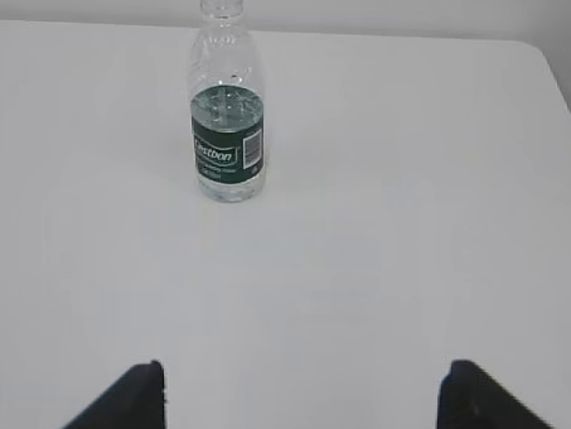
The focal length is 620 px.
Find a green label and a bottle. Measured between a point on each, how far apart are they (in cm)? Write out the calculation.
Green label: at (230, 158), depth ~ 47.8 cm
Bottle: at (227, 82), depth ~ 44.2 cm
Gap across the image ~ 4.8 cm
Depth gap = 47.8 - 44.2 = 3.6 cm
Distance = sqrt(gap across the image**2 + depth gap**2) = sqrt(4.8**2 + 3.6**2) = 6.0 cm
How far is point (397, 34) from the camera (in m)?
0.736
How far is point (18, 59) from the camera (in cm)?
64.7
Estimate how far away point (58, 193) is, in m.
0.520
